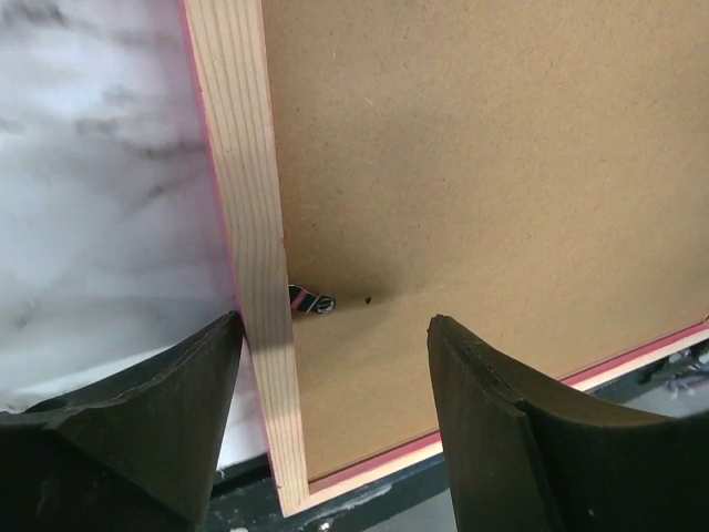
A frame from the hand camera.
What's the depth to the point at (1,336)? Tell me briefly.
About 12.0 centimetres from the camera.
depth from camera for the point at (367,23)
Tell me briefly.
I'd say 11.1 centimetres.
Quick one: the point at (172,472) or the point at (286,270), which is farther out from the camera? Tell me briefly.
It would be the point at (286,270).
